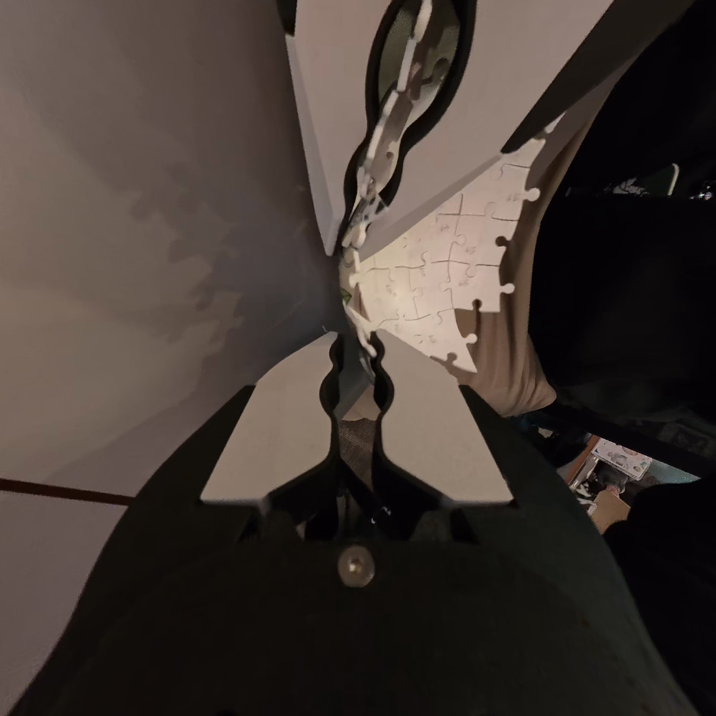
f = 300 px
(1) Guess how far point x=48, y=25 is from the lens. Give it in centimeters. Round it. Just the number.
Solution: 7
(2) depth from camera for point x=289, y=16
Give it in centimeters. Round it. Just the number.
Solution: 7
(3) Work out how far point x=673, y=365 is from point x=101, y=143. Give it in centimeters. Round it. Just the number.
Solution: 36
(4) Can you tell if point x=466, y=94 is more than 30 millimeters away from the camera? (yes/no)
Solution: yes
